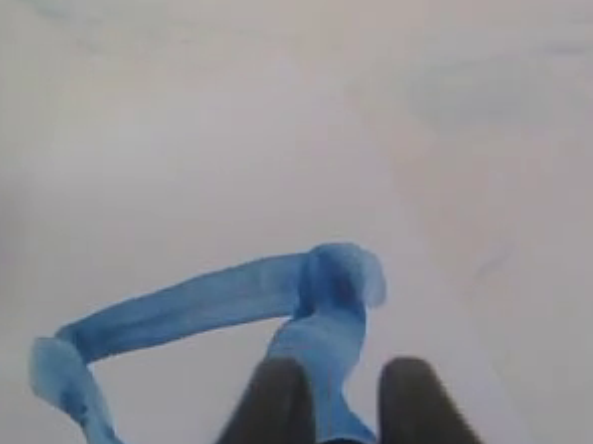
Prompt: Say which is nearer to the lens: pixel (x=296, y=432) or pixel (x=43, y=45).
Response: Pixel (x=296, y=432) sits closer.

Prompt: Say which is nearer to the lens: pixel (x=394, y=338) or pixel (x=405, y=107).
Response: Pixel (x=394, y=338) sits closer.

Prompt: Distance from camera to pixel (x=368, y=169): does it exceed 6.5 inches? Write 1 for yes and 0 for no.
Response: 1

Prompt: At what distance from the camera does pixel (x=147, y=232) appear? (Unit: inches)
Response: The camera is 16.2 inches from pixel (x=147, y=232).

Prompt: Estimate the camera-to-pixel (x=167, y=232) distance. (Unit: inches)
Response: 16.2 inches.

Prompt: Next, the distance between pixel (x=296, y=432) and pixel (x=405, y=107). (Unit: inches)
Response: Somewhere around 12.9 inches.

